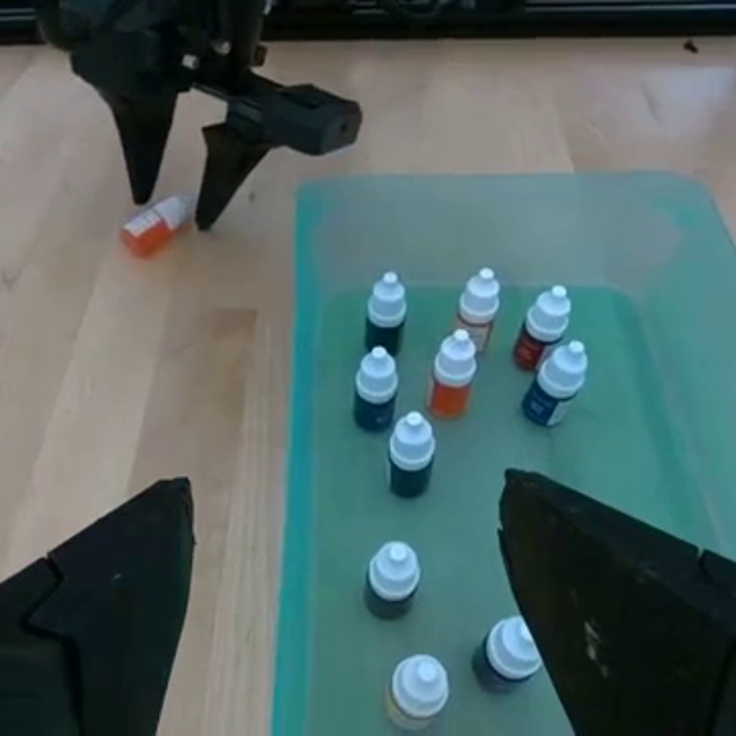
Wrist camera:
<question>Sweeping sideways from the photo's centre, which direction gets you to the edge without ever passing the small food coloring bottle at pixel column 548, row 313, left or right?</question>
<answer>left</answer>
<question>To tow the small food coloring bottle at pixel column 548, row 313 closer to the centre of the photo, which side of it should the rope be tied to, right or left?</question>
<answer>left</answer>
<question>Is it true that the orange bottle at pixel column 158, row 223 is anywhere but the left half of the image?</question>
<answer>no</answer>
